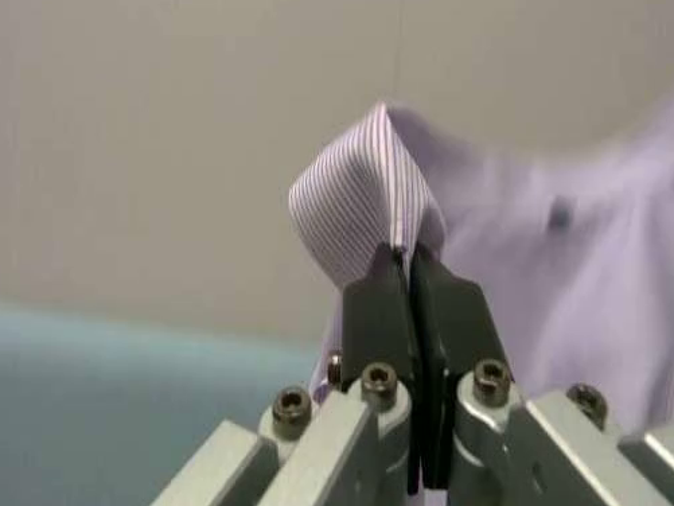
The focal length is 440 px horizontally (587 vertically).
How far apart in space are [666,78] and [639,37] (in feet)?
0.21

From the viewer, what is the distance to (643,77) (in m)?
0.62

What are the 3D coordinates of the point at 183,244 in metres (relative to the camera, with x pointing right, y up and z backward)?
(-0.235, 0.009, -0.685)

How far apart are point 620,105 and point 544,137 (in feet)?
0.40

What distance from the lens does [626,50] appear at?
0.62 meters

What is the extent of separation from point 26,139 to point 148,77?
0.644ft

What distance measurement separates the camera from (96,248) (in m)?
0.68

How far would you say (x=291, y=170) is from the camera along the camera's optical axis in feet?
2.18

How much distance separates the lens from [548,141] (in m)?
0.61

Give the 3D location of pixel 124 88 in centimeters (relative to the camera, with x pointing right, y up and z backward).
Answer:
(-31.5, 18.3, -67.2)

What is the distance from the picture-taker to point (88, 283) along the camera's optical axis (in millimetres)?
680

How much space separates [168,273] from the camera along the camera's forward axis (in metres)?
0.68

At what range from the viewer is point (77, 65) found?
671 mm

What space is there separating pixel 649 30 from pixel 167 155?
0.73 metres

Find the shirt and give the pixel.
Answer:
[371, 201]
